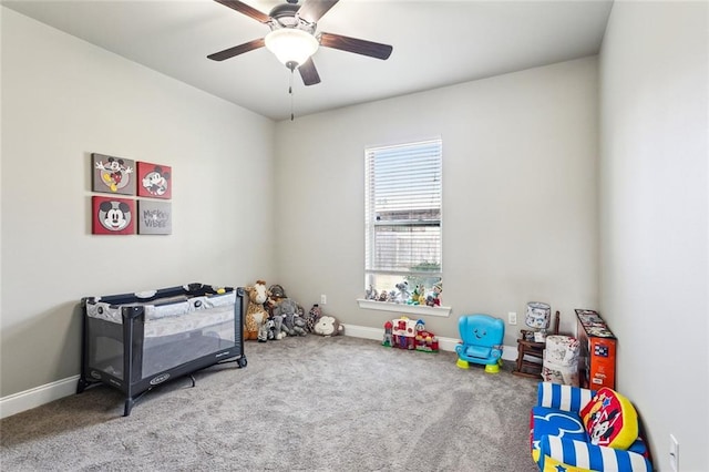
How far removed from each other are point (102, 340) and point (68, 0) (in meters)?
2.28

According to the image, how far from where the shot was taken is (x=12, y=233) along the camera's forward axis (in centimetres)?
232

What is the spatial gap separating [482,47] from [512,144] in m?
0.92

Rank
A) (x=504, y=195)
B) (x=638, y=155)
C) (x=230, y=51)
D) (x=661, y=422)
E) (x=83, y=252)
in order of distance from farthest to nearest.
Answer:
(x=504, y=195), (x=83, y=252), (x=230, y=51), (x=638, y=155), (x=661, y=422)

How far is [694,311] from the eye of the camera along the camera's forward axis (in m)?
1.12

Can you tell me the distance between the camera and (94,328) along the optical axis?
2561 millimetres

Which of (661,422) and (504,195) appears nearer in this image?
(661,422)

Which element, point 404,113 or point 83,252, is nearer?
point 83,252

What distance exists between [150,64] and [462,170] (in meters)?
3.01

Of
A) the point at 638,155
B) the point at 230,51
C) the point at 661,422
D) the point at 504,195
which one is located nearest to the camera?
the point at 661,422

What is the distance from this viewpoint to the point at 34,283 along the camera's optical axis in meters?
2.41

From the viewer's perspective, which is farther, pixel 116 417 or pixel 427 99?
pixel 427 99

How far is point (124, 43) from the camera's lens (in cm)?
272

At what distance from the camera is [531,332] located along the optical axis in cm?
296

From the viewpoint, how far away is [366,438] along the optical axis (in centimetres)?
201

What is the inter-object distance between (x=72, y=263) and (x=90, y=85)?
138cm

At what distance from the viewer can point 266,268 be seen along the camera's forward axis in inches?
175

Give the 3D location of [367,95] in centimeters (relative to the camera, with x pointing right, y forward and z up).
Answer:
(14, 374, 150)

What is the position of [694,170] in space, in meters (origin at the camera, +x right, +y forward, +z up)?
(1.10, 1.13, 0.21)

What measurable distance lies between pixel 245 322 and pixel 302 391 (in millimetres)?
1571

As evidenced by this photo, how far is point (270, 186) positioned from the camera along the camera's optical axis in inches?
178

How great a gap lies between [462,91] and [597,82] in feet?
3.64

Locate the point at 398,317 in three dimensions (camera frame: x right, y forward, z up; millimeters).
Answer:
(481, 3822, -894)
